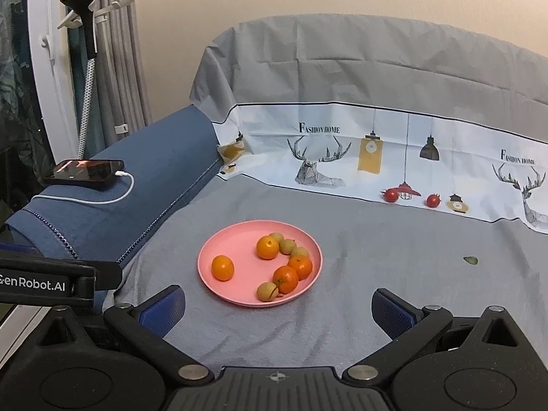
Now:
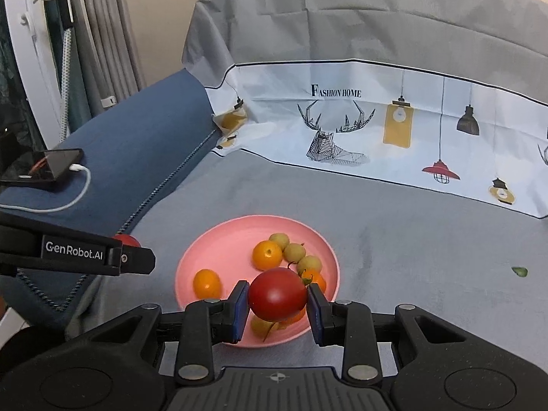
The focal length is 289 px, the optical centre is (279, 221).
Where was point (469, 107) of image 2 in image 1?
[430, 138]
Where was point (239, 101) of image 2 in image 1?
[240, 135]
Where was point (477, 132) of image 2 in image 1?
[437, 158]
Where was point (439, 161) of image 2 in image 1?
[404, 182]
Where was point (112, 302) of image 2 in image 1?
[144, 281]
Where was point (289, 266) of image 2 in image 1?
[284, 255]
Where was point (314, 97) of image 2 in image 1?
[301, 133]
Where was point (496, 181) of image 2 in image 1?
[453, 196]
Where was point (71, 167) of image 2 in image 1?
[116, 172]
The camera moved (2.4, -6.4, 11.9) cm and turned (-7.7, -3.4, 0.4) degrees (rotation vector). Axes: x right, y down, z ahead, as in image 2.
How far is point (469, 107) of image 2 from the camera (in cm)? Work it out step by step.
Match in image 1: (430, 138)
Lens distortion: too large to triangulate
Estimated depth ≈ 50.9 cm
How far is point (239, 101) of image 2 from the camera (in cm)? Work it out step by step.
Match in image 1: (240, 135)
Lens distortion: too large to triangulate
Estimated depth ≈ 60.5 cm
